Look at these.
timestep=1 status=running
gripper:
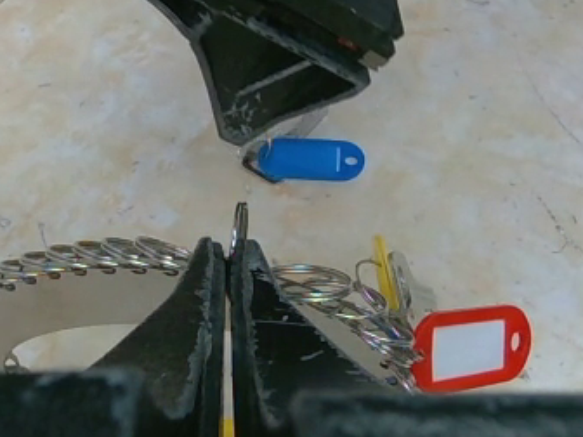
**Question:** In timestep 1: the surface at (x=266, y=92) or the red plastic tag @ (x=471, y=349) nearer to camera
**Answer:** The red plastic tag @ (x=471, y=349).

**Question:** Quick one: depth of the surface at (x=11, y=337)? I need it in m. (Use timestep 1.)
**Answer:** ~0.195 m.

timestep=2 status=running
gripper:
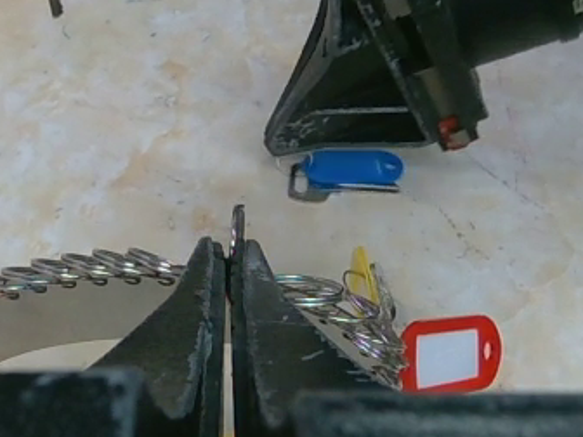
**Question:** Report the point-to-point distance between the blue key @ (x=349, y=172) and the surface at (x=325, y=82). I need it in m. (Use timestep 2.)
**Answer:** ~0.056 m.

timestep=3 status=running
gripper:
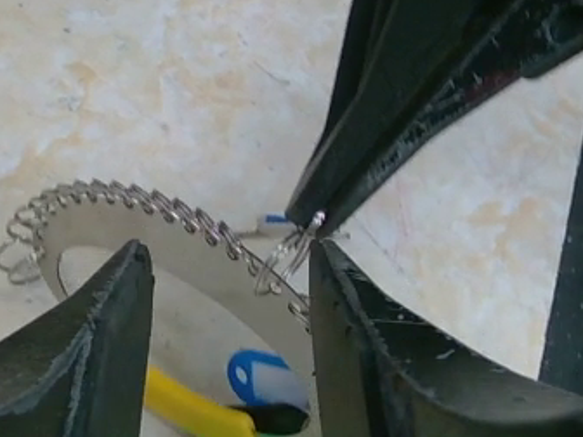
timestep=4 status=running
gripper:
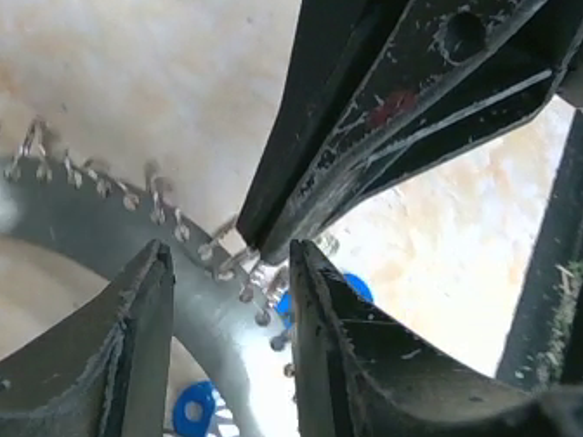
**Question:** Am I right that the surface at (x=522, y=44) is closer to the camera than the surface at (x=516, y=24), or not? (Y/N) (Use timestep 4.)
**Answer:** N.

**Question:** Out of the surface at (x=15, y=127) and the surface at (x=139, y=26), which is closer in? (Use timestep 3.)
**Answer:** The surface at (x=15, y=127).

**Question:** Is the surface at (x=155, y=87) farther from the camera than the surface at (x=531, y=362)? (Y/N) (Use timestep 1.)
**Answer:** Y.

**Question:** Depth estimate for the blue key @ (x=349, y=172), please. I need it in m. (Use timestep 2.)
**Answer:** ~0.324 m.

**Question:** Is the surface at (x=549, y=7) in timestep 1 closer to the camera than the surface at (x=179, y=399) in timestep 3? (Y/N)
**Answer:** N.

